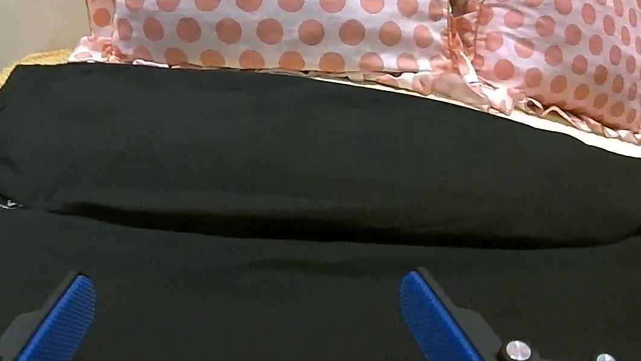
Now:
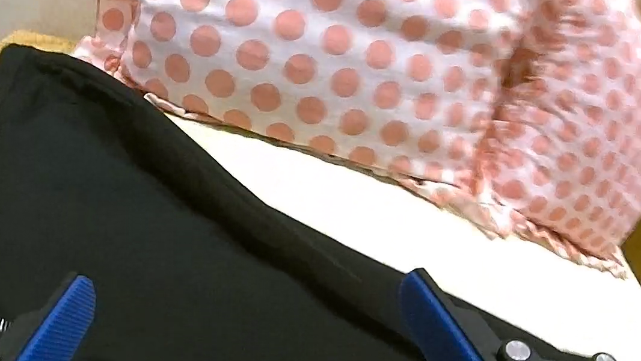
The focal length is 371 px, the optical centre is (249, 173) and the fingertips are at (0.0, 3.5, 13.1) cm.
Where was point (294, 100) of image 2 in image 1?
[253, 26]
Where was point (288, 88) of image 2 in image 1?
[244, 17]
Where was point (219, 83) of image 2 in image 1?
[188, 30]
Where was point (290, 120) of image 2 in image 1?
[255, 45]
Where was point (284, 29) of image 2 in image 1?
out of view
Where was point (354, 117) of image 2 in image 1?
[310, 27]
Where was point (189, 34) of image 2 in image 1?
out of view
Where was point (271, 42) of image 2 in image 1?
out of view
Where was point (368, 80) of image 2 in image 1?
out of view
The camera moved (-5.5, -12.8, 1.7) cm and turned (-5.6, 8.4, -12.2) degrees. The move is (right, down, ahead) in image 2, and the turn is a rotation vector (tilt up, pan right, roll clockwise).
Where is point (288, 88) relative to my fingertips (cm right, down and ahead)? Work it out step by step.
Match in image 1: (244, 17)
Lens distortion: too large to triangulate
Depth ≈ 33.9 cm
Right of the camera ≈ 3.6 cm
Down from the camera ≈ -8.0 cm
Offset = (right, down, depth) − fingertips = (3.6, -8.0, 33.9) − (0.0, 3.5, 13.1) = (3.6, -11.5, 20.8) cm
Between the fingers? no
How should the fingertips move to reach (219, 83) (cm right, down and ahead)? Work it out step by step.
Match in image 1: (188, 30)
Lens distortion: too large to triangulate
Depth ≈ 34.2 cm
Right of the camera ≈ -2.8 cm
Down from the camera ≈ -8.5 cm
Offset = (right, down, depth) − fingertips = (-2.8, -8.5, 34.2) − (0.0, 3.5, 13.1) = (-2.8, -12.0, 21.1) cm
Between the fingers? no
